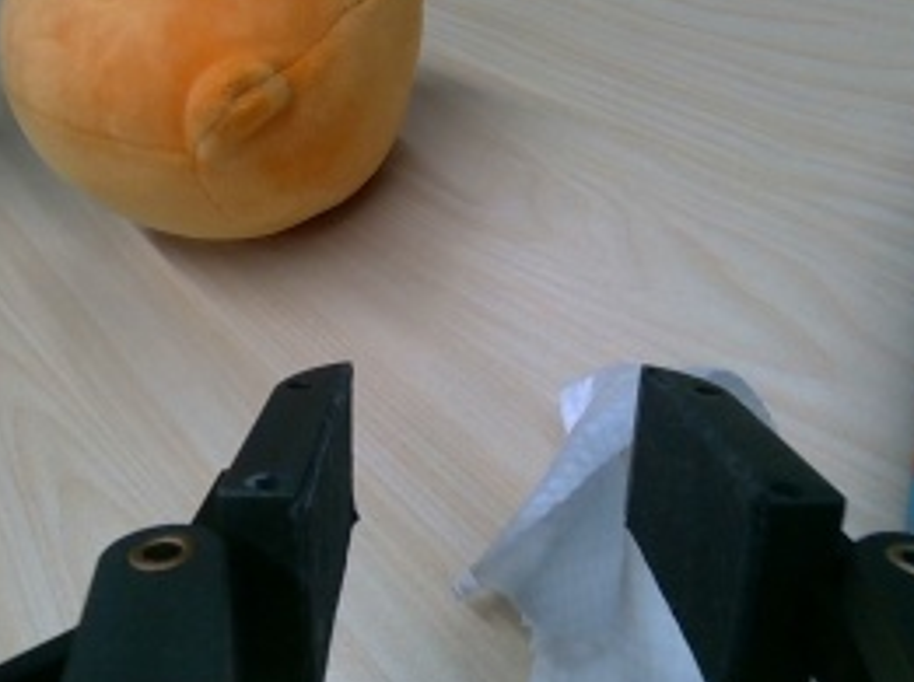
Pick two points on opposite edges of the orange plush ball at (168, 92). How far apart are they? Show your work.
Physical size ≈ 12.0 cm
Edges: (8, 92), (407, 92)
Size in the image = 407 − 8 = 399 px
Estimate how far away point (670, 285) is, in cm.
22.1
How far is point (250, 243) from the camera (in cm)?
28.1
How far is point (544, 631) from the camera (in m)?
0.167
